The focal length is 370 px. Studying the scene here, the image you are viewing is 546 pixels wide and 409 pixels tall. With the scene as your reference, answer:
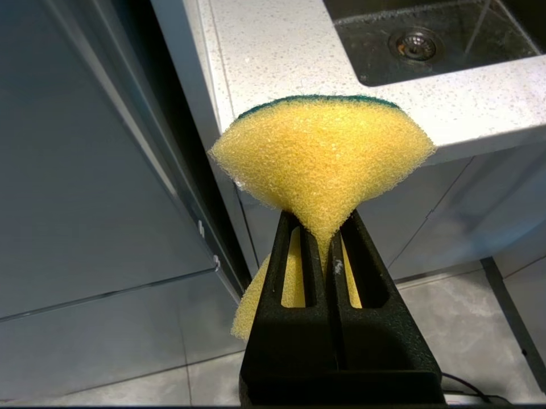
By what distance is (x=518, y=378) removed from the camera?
3.346 feet

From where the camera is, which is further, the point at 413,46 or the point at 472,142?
the point at 413,46

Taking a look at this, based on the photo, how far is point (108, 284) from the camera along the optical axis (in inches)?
14.50

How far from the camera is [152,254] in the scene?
1.077 feet

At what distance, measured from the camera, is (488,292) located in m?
1.136

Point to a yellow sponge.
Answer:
[321, 156]

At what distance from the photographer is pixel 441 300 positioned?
113.5 centimetres

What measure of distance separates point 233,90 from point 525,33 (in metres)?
0.702

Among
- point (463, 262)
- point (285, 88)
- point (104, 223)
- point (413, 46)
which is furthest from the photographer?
point (463, 262)

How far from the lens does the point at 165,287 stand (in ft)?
1.362

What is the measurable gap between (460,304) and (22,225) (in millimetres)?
1195

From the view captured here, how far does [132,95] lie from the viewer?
196 mm

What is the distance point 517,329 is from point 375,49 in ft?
2.992

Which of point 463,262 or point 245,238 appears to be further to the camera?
point 463,262

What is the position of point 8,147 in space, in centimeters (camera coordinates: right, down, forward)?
(-12.7, -2.7, 18.2)

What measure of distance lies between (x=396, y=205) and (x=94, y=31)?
0.477 meters

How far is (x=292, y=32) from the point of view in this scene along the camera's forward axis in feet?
1.473

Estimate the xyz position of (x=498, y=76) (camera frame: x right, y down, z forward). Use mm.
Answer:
(274, -155, 437)
